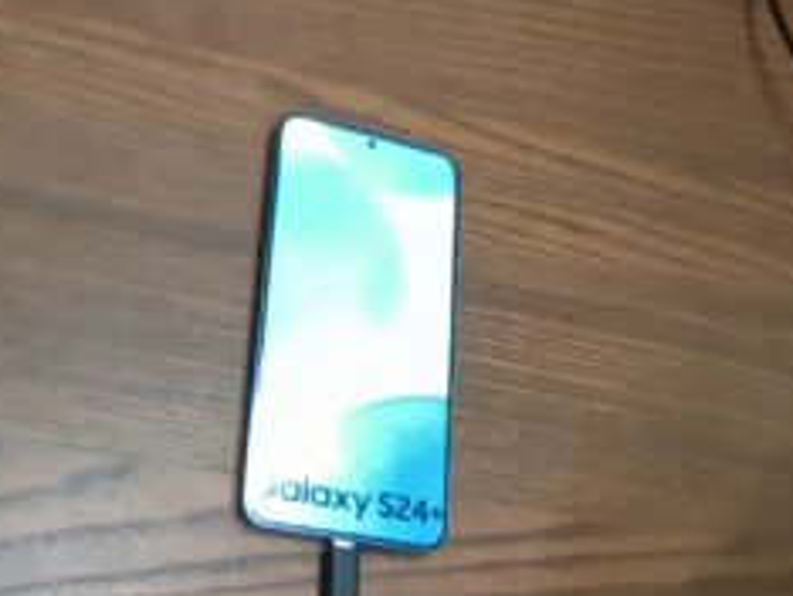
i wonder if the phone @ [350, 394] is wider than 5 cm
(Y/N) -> Y
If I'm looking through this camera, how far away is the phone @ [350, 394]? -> 15.3 in
